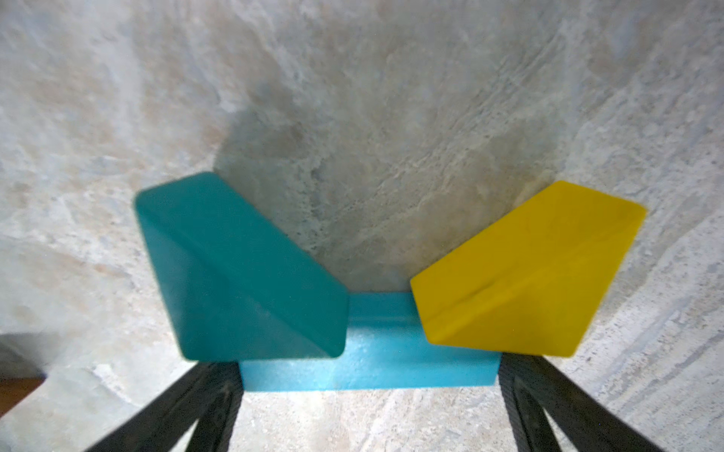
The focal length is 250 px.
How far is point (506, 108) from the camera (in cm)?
7.7
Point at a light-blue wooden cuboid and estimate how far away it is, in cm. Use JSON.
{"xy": [392, 333], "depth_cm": 8.2}
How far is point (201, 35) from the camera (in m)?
0.066
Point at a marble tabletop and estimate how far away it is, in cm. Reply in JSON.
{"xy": [353, 98], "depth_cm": 7.3}
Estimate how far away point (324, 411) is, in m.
0.109
